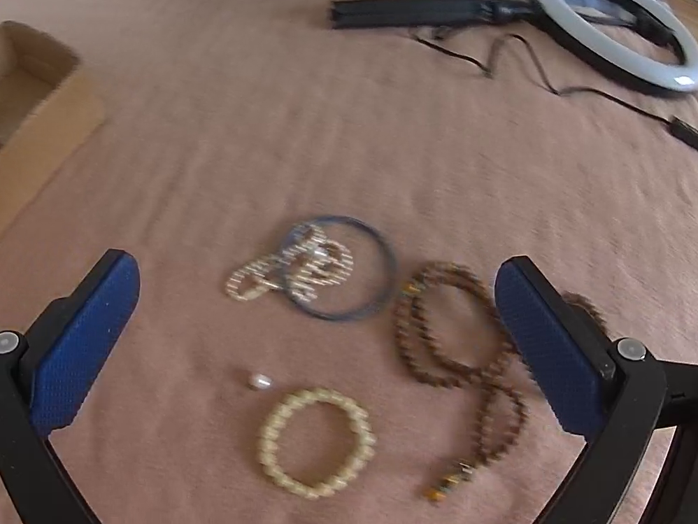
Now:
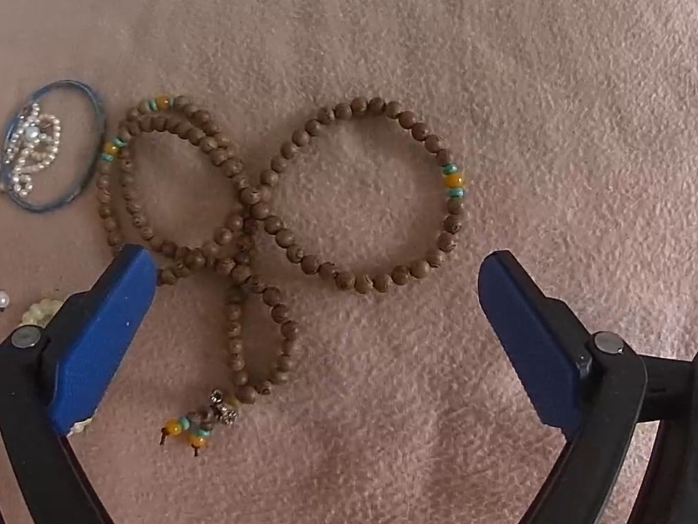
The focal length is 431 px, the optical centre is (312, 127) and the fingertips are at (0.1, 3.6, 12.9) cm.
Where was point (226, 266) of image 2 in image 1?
[491, 380]
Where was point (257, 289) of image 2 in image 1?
[513, 394]
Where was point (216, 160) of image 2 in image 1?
[497, 315]
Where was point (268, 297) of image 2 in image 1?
[517, 400]
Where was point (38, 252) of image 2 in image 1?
[315, 350]
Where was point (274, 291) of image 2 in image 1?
[521, 397]
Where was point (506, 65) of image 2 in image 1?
[634, 285]
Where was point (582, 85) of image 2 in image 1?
[667, 301]
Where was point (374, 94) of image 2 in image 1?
[574, 291]
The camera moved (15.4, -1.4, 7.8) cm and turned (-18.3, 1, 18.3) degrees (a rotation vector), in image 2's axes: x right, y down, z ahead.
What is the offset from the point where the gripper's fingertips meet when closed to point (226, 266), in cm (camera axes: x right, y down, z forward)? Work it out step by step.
In image 1: (491, 380)
Lens distortion: too large to triangulate
Depth by eye ≈ 14.2 cm
Right of the camera ≈ -3.0 cm
Down from the camera ≈ 4.8 cm
Offset = (right, down, depth) - fingertips = (-3.0, 4.8, 14.2) - (0.1, 3.6, 12.9) = (-3.1, 1.2, 1.3) cm
Between the fingers? maybe
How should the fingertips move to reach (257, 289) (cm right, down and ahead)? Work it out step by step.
In image 1: (513, 394)
Lens distortion: too large to triangulate
Depth by eye ≈ 13.8 cm
Right of the camera ≈ -1.9 cm
Down from the camera ≈ 5.5 cm
Offset = (right, down, depth) - fingertips = (-1.9, 5.5, 13.8) - (0.1, 3.6, 12.9) = (-2.0, 1.9, 0.9) cm
Between the fingers? no
